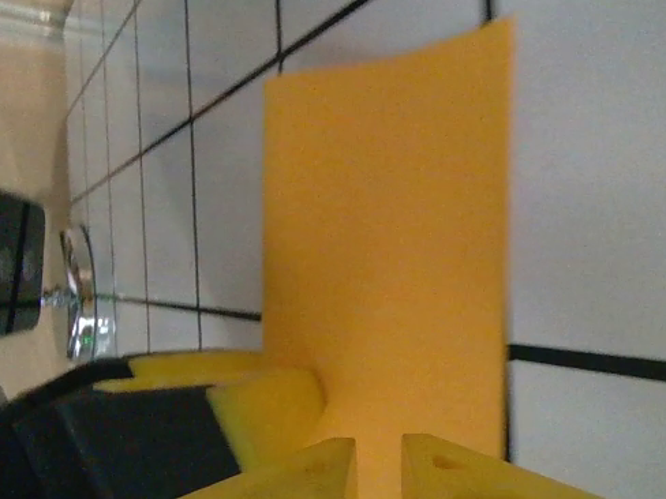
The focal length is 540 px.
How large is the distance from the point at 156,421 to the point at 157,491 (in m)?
0.017

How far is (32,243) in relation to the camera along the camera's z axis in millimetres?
173

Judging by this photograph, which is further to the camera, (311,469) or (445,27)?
(445,27)

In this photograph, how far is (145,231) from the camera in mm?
372

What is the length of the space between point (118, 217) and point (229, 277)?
0.739 ft

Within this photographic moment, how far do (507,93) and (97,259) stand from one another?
18.44 inches

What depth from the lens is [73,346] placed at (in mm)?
532

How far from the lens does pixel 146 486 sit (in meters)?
0.133

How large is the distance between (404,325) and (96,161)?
43.4cm

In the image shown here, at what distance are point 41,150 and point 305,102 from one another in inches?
23.57

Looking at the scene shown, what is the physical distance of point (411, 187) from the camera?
0.146 meters

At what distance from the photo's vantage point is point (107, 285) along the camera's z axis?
47.7cm

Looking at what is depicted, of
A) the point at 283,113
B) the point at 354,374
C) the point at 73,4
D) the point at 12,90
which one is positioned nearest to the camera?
the point at 354,374

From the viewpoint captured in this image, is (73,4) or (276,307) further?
(73,4)

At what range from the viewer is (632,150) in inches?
3.76

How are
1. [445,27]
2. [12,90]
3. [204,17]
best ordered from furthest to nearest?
[12,90] > [204,17] > [445,27]

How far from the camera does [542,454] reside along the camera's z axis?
112 mm

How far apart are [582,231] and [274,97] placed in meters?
0.136

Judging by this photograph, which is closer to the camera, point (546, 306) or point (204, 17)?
point (546, 306)

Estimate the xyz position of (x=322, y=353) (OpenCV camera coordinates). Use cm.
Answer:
(-0.3, 3.6, 18.3)

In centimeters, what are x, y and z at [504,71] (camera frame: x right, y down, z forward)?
(3.8, -4.0, 11.9)

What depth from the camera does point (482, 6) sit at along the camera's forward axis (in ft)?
0.409

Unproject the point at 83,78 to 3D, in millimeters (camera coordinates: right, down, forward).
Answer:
(-244, -168, 545)
